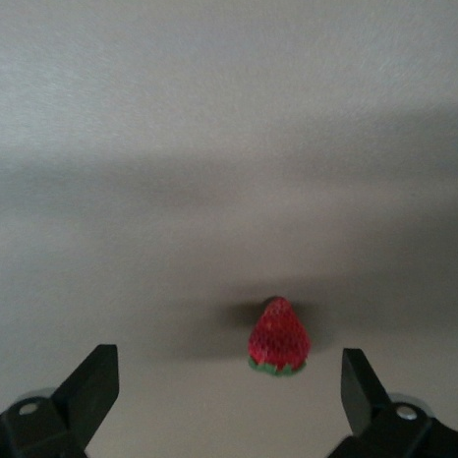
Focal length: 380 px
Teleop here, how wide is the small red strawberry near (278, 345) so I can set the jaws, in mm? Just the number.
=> 29
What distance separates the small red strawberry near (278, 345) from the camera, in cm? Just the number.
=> 18.2
